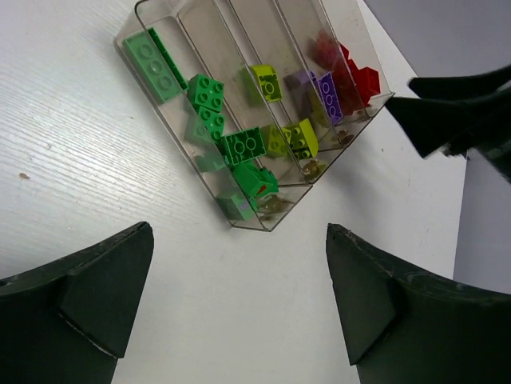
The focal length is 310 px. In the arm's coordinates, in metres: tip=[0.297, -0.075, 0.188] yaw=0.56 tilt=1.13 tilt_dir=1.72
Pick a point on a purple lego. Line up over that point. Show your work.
Purple lego: at (325, 83)
Going straight down, the gripper lands at: (118, 226)
Gap right in the picture ≈ 0.229 m
Gap up in the picture ≈ 0.181 m
Picture right, in the arm's axes = (cos(yaw), sin(yaw)) = (cos(0.56), sin(0.56)) = (0.847, 0.531)
Picture up, in the arm's axes = (-sin(yaw), cos(yaw)) = (-0.531, 0.847)
Move = gap right · picture right + gap up · picture up = 0.229 · (0.847, 0.531) + 0.181 · (-0.531, 0.847) = (0.098, 0.275) m
Target = tip + move = (0.297, -0.075) + (0.098, 0.275) = (0.395, 0.200) m
Distance to move = √(0.098² + 0.275²) = 0.292 m
Lined up already (within 0.02 m)? 0.292 ≥ 0.02, so no
